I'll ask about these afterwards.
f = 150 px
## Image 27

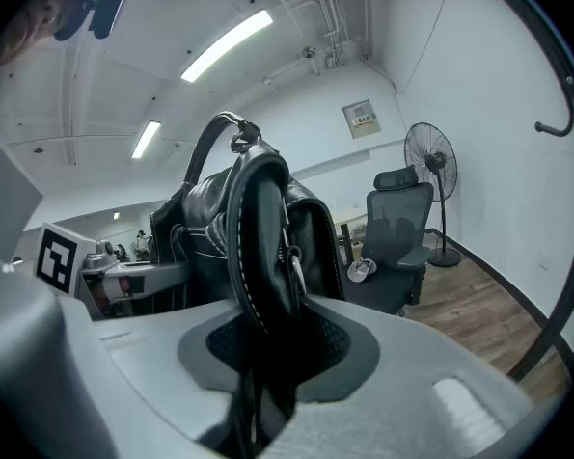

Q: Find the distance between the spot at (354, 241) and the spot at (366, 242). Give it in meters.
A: About 1.12 metres
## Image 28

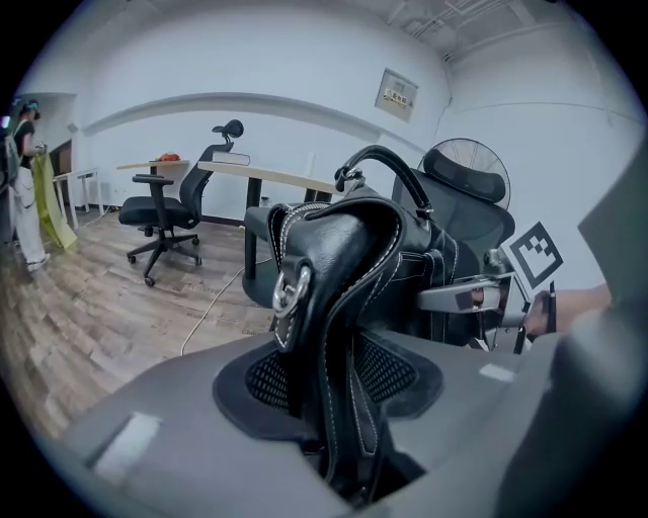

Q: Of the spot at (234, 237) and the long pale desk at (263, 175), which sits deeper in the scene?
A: The spot at (234, 237)
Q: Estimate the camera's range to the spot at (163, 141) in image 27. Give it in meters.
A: About 2.29 metres
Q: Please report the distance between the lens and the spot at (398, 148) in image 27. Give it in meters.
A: About 1.60 metres
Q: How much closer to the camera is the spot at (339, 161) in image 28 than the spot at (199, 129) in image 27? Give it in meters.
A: 0.91 metres
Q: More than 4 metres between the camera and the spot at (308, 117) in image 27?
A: Nope
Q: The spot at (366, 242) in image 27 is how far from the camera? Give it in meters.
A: About 1.04 metres
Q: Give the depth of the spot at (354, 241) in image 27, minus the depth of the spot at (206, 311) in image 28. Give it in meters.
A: 1.41 metres
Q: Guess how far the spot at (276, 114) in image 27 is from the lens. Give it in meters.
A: About 2.13 metres
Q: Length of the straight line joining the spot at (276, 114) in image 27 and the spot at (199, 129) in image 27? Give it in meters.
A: About 1.68 metres
